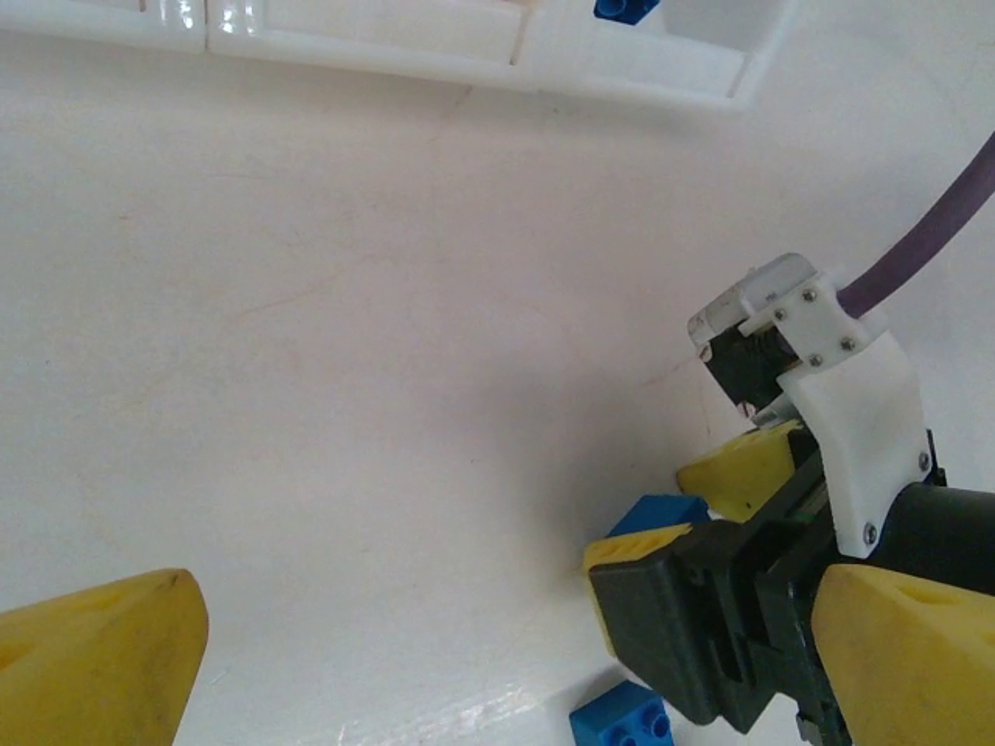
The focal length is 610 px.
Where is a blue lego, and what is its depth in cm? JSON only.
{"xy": [627, 715], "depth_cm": 22.4}
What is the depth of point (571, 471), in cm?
25.1
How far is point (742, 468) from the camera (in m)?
0.25
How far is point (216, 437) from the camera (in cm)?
19.1
